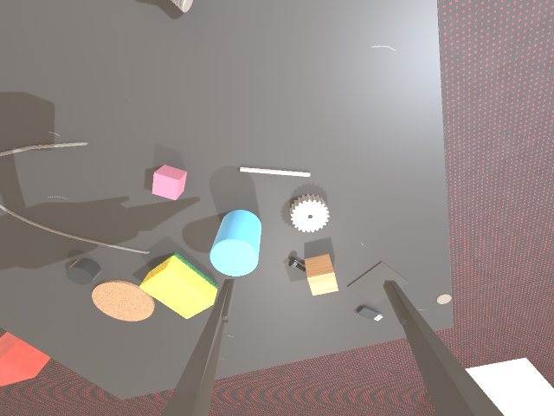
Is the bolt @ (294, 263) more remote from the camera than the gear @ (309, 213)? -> Yes
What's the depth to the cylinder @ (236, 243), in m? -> 0.233
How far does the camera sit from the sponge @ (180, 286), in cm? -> 30.4
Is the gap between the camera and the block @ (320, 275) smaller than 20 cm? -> No
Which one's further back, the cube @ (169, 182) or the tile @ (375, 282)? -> tile
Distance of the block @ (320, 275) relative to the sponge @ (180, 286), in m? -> 0.187
